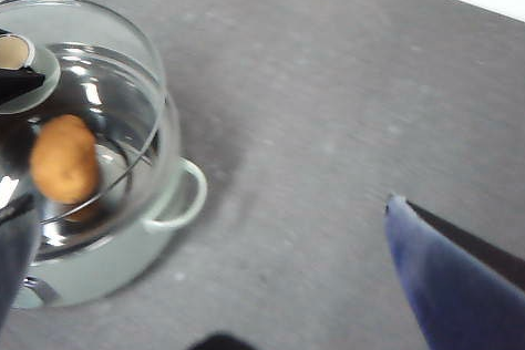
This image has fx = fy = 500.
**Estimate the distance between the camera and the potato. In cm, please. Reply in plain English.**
It's roughly 48.4 centimeters from the lens.

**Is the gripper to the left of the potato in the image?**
No

